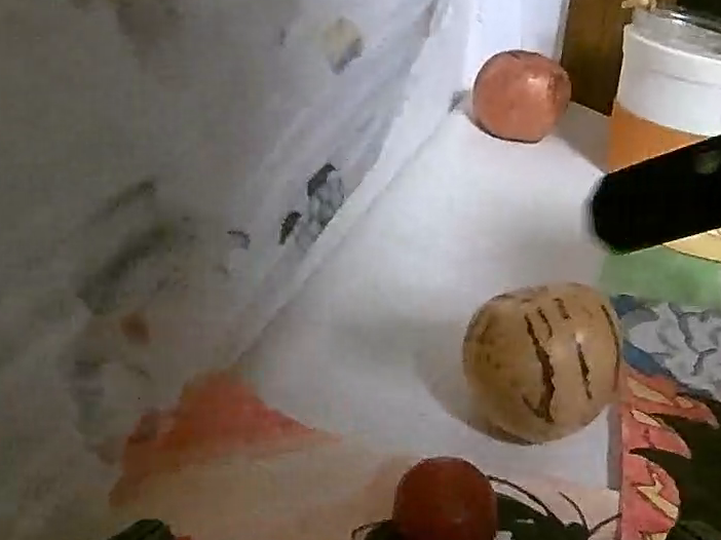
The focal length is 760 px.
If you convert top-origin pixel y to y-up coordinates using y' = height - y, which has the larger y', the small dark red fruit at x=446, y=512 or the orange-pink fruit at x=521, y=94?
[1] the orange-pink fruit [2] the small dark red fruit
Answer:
1
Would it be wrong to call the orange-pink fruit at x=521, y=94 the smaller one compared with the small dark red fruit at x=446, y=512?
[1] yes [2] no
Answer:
1
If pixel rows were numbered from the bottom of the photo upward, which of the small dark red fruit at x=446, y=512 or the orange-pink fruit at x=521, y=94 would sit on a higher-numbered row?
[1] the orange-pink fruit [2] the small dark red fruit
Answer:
1
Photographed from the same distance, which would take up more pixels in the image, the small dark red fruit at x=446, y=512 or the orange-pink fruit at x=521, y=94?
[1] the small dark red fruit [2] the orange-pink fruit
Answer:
2
